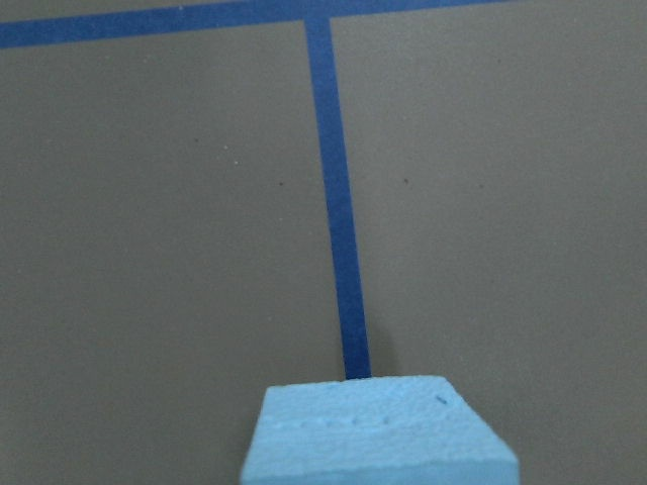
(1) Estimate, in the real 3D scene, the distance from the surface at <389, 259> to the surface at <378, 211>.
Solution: 19 mm.
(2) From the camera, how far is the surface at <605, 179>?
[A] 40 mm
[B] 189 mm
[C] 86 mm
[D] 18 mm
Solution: B
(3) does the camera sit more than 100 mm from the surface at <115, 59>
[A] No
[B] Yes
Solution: B
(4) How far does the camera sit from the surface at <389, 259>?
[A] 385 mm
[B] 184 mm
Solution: B
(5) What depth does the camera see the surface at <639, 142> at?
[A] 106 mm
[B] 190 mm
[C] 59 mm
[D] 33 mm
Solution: B
